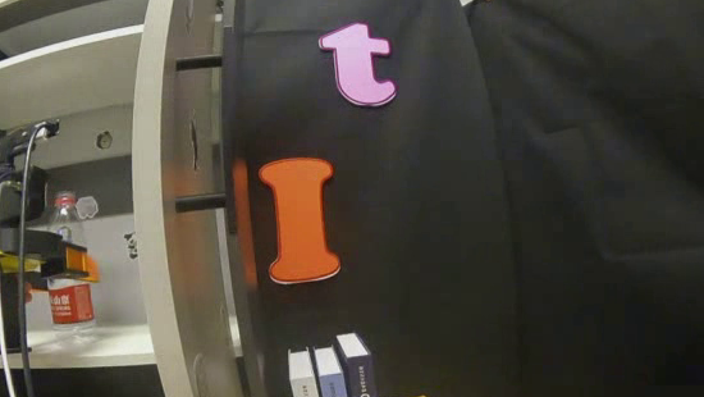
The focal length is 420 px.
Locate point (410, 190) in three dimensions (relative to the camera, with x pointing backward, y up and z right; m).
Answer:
(-1.017, 0.025, 0.145)

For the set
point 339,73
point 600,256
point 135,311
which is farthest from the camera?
point 339,73

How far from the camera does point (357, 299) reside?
37.20 inches

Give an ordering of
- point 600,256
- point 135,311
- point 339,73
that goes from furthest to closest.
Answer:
point 339,73, point 600,256, point 135,311

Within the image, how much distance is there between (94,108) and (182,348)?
734mm

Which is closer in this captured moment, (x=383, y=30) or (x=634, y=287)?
(x=634, y=287)

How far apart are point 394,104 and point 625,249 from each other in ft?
2.293

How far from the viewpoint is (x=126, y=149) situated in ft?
2.381

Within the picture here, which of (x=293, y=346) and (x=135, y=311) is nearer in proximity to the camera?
(x=135, y=311)

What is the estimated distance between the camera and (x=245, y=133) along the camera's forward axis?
0.943 meters

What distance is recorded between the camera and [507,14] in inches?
43.22

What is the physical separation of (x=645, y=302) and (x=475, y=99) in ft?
2.476

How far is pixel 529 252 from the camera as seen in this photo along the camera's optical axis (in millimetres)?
993

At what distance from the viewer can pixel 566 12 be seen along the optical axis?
35.64 inches

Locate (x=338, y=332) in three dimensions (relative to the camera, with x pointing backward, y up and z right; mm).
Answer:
(-921, -358, -33)

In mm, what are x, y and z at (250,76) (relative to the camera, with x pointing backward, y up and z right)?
(-971, 355, -252)

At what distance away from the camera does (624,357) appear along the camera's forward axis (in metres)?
0.739

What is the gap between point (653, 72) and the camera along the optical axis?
0.717 meters

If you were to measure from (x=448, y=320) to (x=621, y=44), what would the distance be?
0.919 m

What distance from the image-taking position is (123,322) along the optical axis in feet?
2.201

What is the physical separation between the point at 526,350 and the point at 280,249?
714 mm

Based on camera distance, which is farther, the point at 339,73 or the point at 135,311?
the point at 339,73

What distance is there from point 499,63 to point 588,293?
0.768 m
